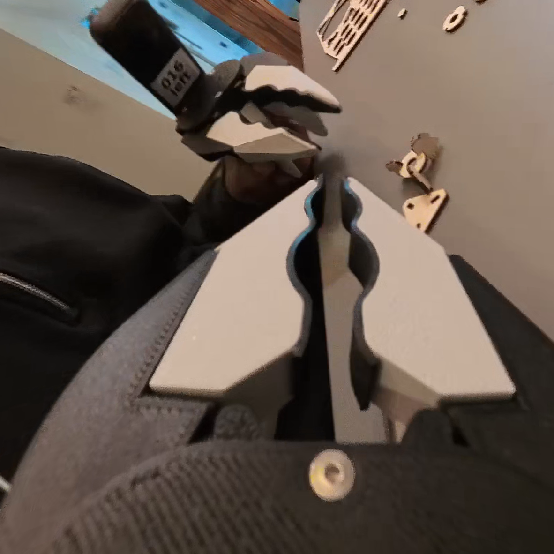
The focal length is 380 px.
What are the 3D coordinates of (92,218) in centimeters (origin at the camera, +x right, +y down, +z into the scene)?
(-16.6, -5.8, 37.5)

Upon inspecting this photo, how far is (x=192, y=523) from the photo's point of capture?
0.175 ft

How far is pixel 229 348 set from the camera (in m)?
0.08

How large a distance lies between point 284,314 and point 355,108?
280mm

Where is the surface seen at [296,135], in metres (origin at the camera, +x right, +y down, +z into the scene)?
(0.013, -0.087, 0.221)

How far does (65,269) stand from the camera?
1.099 ft

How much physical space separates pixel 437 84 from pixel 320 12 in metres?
0.42

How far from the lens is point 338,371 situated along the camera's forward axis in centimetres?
21.4

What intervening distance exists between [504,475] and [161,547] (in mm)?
43

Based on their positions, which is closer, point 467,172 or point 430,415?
point 430,415

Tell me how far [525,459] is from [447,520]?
0.67 inches

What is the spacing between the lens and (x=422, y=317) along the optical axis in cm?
7.6

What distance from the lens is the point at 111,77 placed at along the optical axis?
4002 millimetres

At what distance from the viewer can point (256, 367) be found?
72 millimetres

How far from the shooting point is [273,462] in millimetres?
57

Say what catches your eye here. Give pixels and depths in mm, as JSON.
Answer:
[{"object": "assembly", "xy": [413, 165], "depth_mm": 192}]
